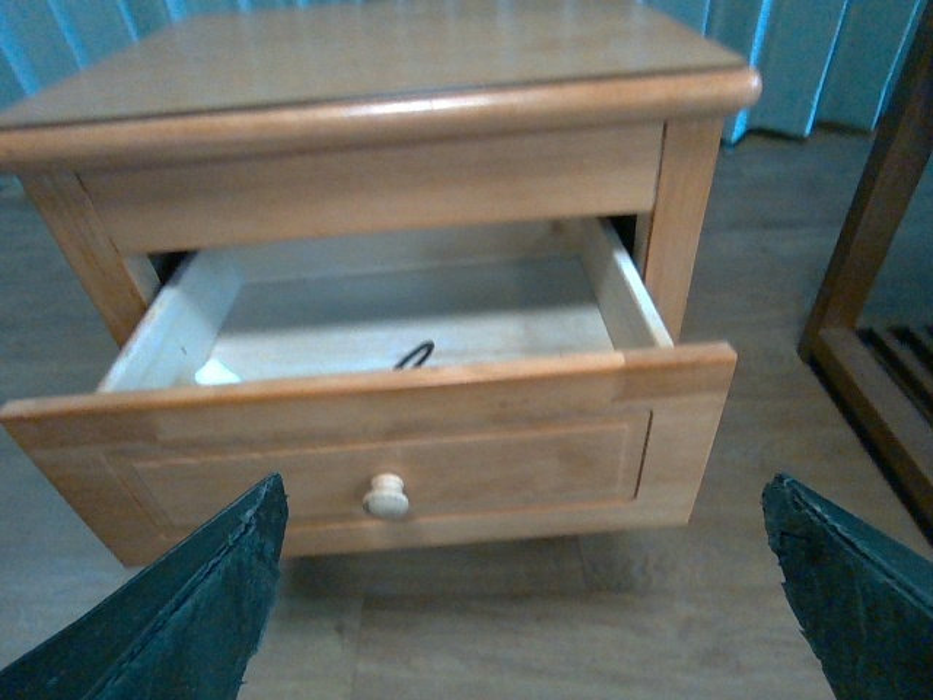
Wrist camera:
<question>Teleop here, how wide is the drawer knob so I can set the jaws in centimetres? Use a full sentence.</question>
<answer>A grasp on the drawer knob requires a jaw opening of about 2.2 cm.</answer>
